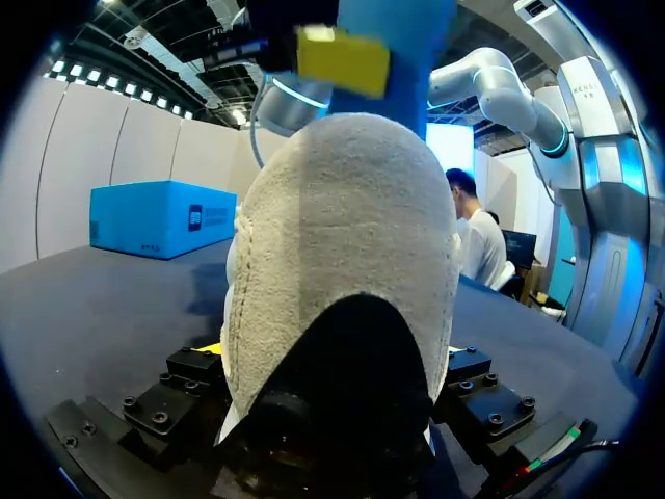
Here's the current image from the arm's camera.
Please compare the point at (489, 141) and the point at (170, 346) and say which is nearer to the camera. Tell me briefly.
Answer:
The point at (170, 346) is closer to the camera.
When you look at this picture and think about how far things are from the camera, which would you say is nearer, the point at (176, 267) or the point at (164, 156)? Tell me briefly.
Answer:
The point at (176, 267) is closer to the camera.
If I drew a straight line from the point at (176, 267) to the point at (164, 156), how long would it be? Tell me briefly.
Answer:
The distance is about 2.299 metres.
Which one is deeper in the image, the point at (245, 184) or the point at (290, 97)? Tell me briefly.
Answer:
The point at (245, 184) is the farther one.
what is distance of the point at (452, 376) to the camera
Tell me briefly.
Answer:
Roughly 0.060 metres.
